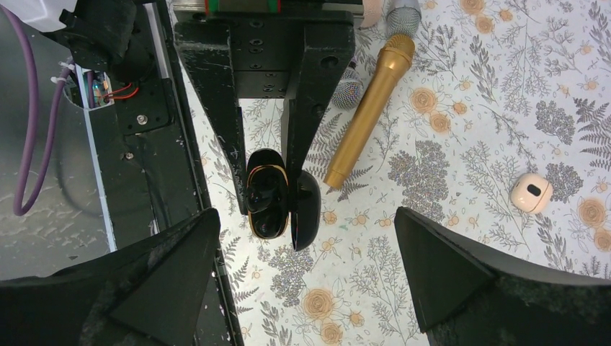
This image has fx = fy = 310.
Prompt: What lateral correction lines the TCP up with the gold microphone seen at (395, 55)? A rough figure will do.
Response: Right: 12 centimeters.

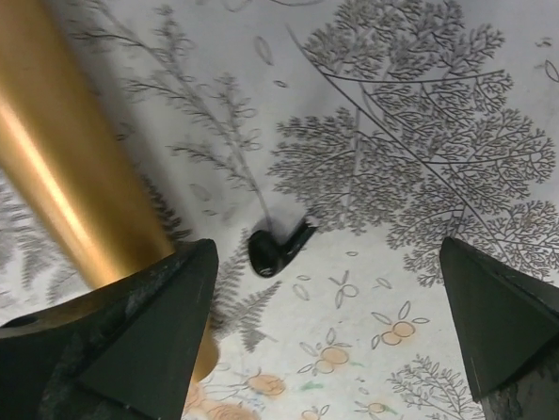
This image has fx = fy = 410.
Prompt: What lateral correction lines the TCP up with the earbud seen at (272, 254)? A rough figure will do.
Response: Left: 2 centimeters.

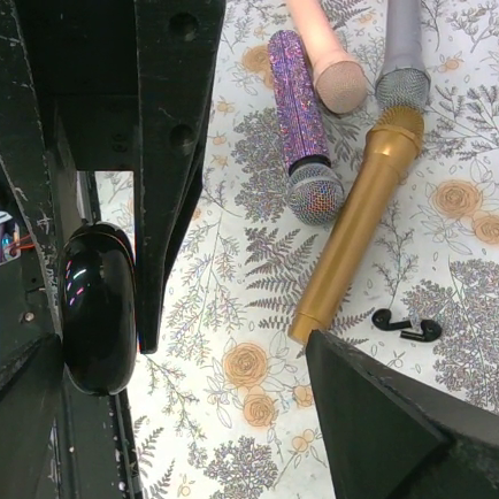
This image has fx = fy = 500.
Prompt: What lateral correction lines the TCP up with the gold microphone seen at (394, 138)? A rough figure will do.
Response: Right: 18 centimeters.

